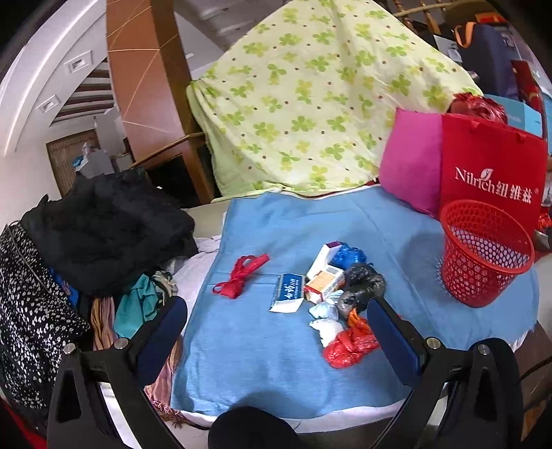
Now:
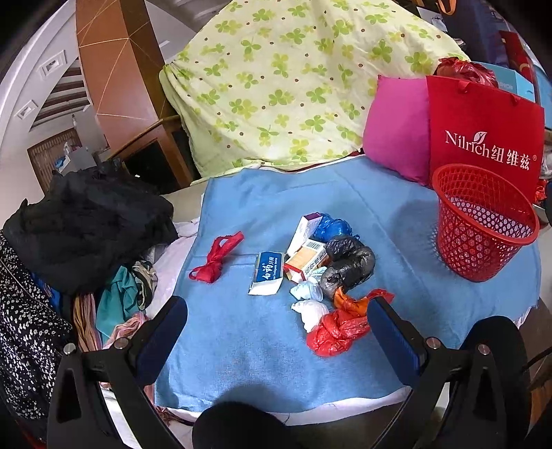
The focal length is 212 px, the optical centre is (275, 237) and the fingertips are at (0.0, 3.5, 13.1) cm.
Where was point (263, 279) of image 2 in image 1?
[285, 298]
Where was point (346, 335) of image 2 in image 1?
[358, 349]
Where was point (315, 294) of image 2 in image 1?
[331, 313]
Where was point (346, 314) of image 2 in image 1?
[359, 332]
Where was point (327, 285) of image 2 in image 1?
[343, 306]
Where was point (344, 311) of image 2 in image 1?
[357, 329]
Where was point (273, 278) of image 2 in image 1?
[294, 298]
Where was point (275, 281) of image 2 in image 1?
[296, 300]
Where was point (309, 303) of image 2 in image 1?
[328, 321]
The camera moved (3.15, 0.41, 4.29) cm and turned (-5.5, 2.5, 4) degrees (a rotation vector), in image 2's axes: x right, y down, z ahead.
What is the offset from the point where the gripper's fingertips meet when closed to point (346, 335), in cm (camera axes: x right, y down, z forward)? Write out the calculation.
Match in image 1: (358, 349)
Lens distortion: too large to triangulate
Estimated depth ≈ 24.5 cm
Right of the camera ≈ 9.2 cm
Down from the camera ≈ 12.8 cm
Offset = (right, down, depth) - fingertips = (9.2, 12.8, 24.5) - (0.0, 3.5, 13.1) = (9.2, 9.3, 11.4) cm
Would the fingertips close on that exact spot? no
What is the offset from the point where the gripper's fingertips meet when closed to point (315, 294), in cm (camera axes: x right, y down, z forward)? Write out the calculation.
Match in image 1: (331, 313)
Lens distortion: small
Corrected for the turn = (331, 313) rotated by (5.5, -2.5, -4) degrees = (324, 286)
Shift in x = 324 - 315 = 9 px, too small to triangulate
Estimated depth ≈ 34.6 cm
Right of the camera ≈ 6.7 cm
Down from the camera ≈ 9.6 cm
Offset = (right, down, depth) - fingertips = (6.7, 9.6, 34.6) - (0.0, 3.5, 13.1) = (6.7, 6.1, 21.5) cm
Would the fingertips close on that exact spot? no
